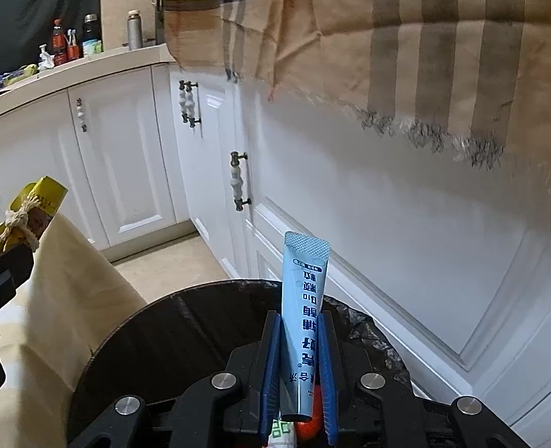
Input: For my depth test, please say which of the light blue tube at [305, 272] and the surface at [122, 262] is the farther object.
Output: the surface at [122, 262]
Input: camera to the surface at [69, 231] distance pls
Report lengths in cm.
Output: ~32.1 cm
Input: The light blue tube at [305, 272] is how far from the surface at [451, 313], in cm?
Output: ~20.3 cm
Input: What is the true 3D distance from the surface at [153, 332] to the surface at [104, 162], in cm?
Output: ~90.0 cm
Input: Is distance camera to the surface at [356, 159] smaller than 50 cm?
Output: yes
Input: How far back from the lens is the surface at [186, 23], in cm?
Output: ~39.4 cm
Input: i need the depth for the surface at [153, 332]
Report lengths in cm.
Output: ~27.8 cm
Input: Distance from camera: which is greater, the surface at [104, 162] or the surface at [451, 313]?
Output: the surface at [104, 162]
